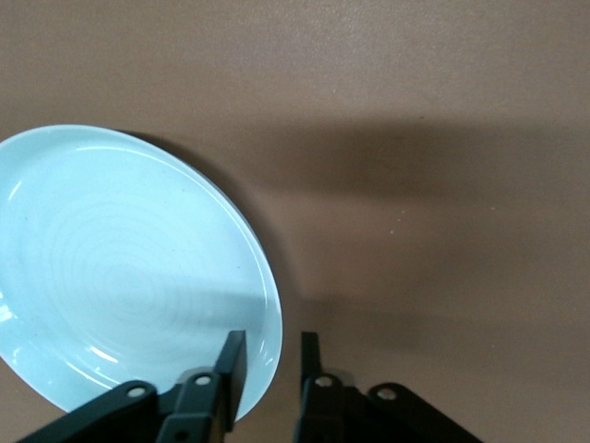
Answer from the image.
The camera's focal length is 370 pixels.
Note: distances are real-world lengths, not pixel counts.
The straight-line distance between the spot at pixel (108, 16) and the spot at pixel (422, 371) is 8.9 inches.
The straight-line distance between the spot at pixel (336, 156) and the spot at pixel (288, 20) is 2.3 inches.
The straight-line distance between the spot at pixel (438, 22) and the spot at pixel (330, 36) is 1.6 inches.
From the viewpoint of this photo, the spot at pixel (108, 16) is 6.4 inches away.
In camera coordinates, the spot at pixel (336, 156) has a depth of 6.4 inches.
